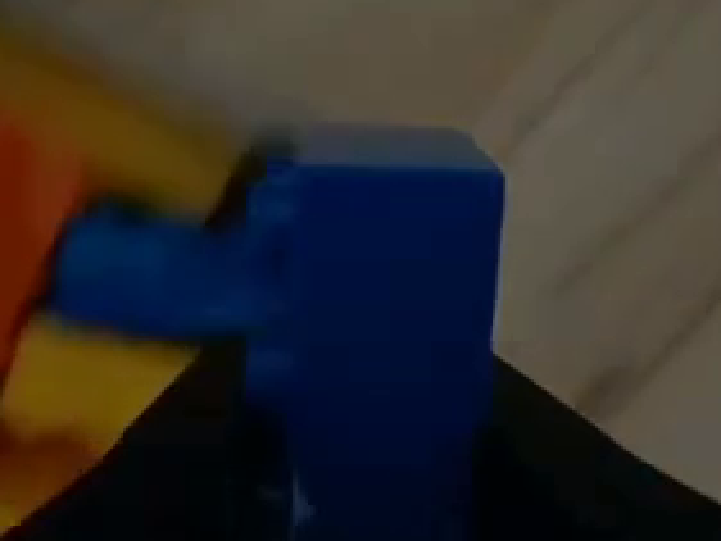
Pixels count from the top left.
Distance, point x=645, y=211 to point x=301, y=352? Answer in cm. 17.9 centimeters
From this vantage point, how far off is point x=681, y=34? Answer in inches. 9.1 inches
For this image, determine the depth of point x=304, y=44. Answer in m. 0.217 meters
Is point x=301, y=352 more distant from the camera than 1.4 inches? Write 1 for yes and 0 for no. 1
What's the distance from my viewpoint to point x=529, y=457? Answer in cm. 7.4 centimeters
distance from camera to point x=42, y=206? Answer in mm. 144 millimeters
